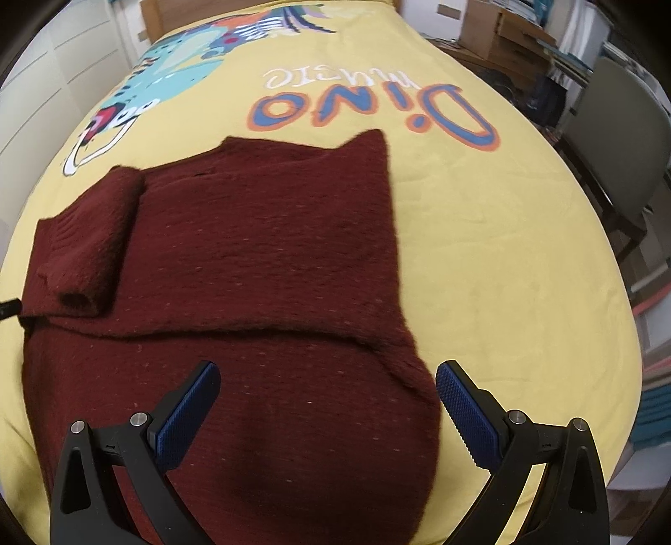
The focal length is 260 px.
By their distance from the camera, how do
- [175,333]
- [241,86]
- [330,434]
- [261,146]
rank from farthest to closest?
[241,86] → [261,146] → [175,333] → [330,434]

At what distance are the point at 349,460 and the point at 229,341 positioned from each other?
0.364ft

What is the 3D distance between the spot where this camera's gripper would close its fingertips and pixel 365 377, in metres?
0.040

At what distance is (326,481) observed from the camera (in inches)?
5.13

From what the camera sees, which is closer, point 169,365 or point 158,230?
point 169,365

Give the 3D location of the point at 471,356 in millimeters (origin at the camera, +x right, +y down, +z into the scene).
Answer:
(101, 51, 165)

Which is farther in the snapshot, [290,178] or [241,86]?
[241,86]

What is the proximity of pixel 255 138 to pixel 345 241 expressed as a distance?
159 mm

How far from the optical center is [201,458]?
5.21 inches

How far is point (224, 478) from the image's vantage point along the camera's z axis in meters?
0.128

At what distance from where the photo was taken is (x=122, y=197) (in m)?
0.192

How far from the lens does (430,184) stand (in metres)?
0.224

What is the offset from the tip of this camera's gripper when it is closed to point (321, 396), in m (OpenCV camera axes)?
(-0.008, 0.032, 0.023)

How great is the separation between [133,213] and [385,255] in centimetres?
24.6

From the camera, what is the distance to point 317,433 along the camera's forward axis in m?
0.143

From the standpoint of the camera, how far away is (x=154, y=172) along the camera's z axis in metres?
0.235

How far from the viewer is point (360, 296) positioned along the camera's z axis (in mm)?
163

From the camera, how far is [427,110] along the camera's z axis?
284 mm

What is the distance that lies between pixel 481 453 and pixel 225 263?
7.42 inches

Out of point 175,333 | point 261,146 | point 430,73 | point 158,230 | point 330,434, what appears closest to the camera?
point 330,434

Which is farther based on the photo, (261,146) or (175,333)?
(261,146)

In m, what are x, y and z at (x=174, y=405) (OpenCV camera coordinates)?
(-0.055, 0.042, 0.072)

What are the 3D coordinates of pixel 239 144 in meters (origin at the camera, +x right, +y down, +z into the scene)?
(-0.097, -0.148, 0.230)

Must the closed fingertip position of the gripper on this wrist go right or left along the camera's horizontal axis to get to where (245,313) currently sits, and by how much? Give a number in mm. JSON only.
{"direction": "left", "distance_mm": 57}

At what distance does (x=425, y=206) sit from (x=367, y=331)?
131mm

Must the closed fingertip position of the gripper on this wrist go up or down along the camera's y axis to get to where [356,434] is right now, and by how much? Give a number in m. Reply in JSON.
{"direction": "down", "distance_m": 0.055}

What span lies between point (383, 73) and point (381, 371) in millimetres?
497
